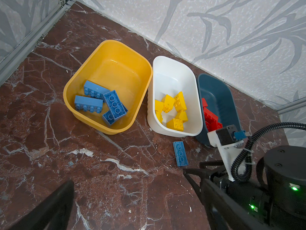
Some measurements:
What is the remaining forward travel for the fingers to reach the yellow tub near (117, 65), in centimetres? around 38.2cm
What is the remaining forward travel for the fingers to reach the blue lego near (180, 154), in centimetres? around 22.5cm
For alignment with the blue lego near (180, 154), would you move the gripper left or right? right
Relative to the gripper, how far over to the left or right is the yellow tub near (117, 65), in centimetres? 6.0cm left
